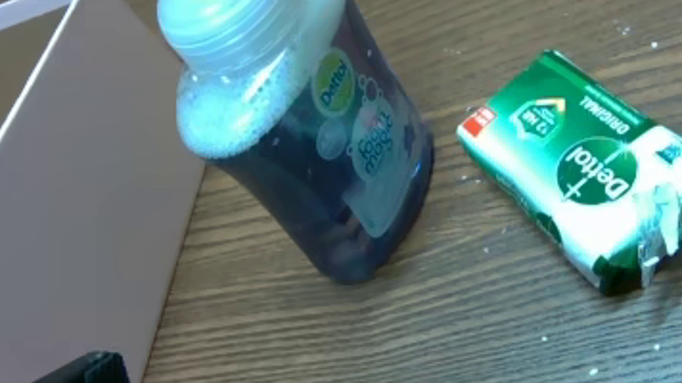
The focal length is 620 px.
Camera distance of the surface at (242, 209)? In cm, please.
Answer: 31.6
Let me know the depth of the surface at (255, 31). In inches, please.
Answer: 7.3
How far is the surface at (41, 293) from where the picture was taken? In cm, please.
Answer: 23.7
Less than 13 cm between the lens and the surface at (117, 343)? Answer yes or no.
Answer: No
